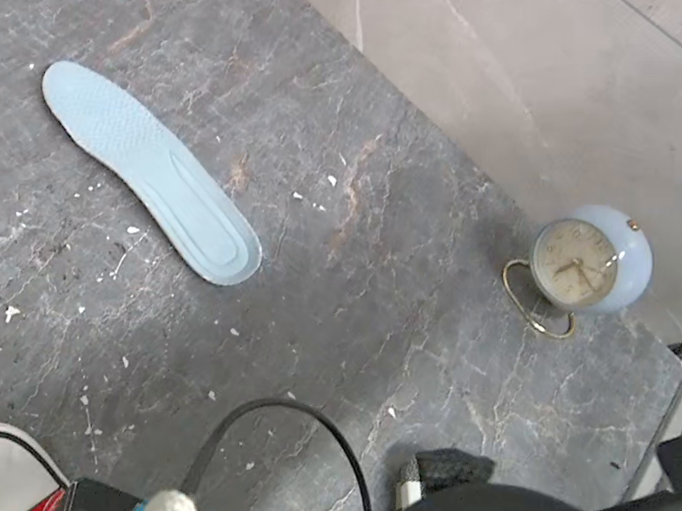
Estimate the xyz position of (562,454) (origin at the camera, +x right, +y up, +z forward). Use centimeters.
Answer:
(15.7, -13.8, 54.5)

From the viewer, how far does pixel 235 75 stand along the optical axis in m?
0.62

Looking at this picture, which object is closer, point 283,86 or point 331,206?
point 331,206

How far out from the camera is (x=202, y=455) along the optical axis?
383mm

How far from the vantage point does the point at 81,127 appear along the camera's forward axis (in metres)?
0.47

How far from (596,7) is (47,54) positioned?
0.52 meters

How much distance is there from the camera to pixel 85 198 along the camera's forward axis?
0.45m

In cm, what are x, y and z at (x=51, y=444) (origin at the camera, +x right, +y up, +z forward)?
(-17.1, -10.4, 34.9)

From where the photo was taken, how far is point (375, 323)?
20.68 inches

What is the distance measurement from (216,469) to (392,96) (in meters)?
0.45

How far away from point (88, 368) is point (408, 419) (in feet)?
0.77

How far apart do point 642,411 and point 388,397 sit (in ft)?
0.81

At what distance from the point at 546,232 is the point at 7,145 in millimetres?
460

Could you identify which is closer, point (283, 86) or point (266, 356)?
point (266, 356)

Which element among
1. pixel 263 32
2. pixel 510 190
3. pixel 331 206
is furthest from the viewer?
pixel 510 190

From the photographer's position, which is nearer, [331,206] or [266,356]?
[266,356]

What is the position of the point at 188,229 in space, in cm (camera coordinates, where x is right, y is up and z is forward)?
(-12.0, 2.0, 47.4)

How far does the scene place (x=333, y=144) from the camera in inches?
24.55

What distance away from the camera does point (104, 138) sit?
0.48 m

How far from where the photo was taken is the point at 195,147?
534mm

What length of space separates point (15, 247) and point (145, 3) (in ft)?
1.06

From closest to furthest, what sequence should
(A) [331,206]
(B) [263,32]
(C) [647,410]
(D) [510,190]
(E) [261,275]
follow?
1. (E) [261,275]
2. (A) [331,206]
3. (C) [647,410]
4. (B) [263,32]
5. (D) [510,190]

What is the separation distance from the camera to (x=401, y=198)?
627 millimetres
